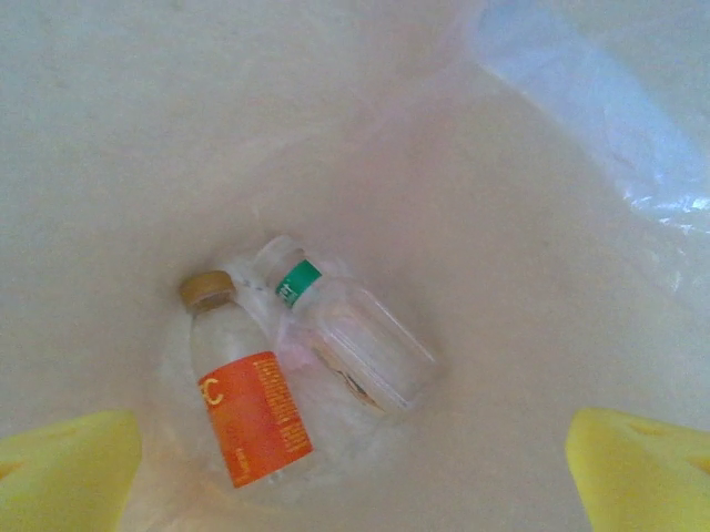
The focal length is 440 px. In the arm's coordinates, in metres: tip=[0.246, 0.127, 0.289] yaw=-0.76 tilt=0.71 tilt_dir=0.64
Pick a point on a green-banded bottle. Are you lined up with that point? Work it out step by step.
Green-banded bottle: at (357, 346)
Going straight down, the gripper lands at: (303, 391)
Error right in the image ≈ 0.042 m
Error up in the image ≈ 0.034 m
Image right, in the arm's axes = (cos(yaw), sin(yaw)) = (cos(-0.76), sin(-0.76)) = (0.725, -0.689)
Image up, in the arm's axes = (-sin(yaw), cos(yaw)) = (0.689, 0.725)
Move = error right · image right + error up · image up = 0.042 · (0.725, -0.689) + 0.034 · (0.689, 0.725) = (0.054, -0.004) m
Goal = tip + move = (0.246, 0.127) + (0.054, -0.004) = (0.300, 0.123) m
Length of the move = √(0.054² + (-0.004)²) = 0.054 m
Lined up (within 0.02 m)? 0.054 ≥ 0.02, so no
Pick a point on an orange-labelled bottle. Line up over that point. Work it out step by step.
Orange-labelled bottle: at (253, 412)
Going straight down, the gripper lands at: (303, 391)
Error right in the image ≈ -0.035 m
Error up in the image ≈ -0.013 m
Image right, in the arm's axes = (cos(yaw), sin(yaw)) = (cos(-0.76), sin(-0.76)) = (0.725, -0.689)
Image up, in the arm's axes = (-sin(yaw), cos(yaw)) = (0.689, 0.725)
Move = error right · image right + error up · image up = -0.035 · (0.725, -0.689) + (-0.013) · (0.689, 0.725) = (-0.034, 0.015) m
Goal = tip + move = (0.246, 0.127) + (-0.034, 0.015) = (0.212, 0.142) m
Length of the move = √((-0.034)² + 0.015²) = 0.037 m
Lined up already (within 0.02 m)? 0.037 ≥ 0.02, so no
